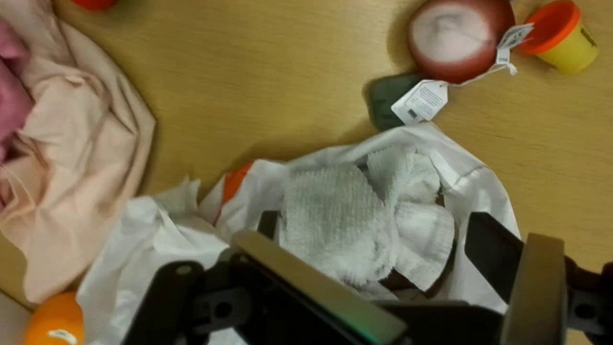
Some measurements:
Comparing how far pixel (225,134) and pixel (368,317) are from the camera, the nearer is pixel (368,317).
Pixel (503,180) sits 39.8 centimetres from the camera.
From where the picture was taken, pixel (559,121) is about 38.0 centimetres away.
In camera coordinates, pixel (404,289) has a depth of 35.0 centimetres.
Pixel (559,121) lies at a distance from pixel (404,289) of about 24.7 centimetres.
